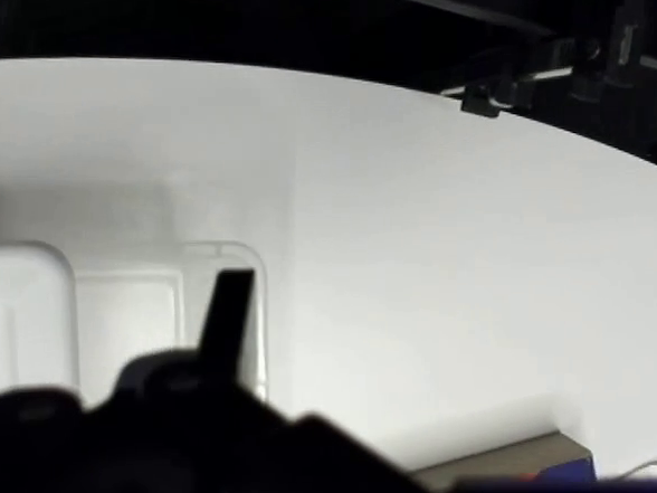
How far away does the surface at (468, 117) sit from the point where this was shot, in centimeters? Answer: Estimated at 53.3 cm.
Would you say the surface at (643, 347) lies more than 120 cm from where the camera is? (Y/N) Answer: N
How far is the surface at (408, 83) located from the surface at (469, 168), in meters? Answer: Best guess: 0.070 m.
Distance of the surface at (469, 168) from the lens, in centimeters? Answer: It's about 53.7 cm away.
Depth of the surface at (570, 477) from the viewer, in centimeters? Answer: About 52.8 cm.
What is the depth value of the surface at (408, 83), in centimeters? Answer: I'd estimate 54.2 cm.
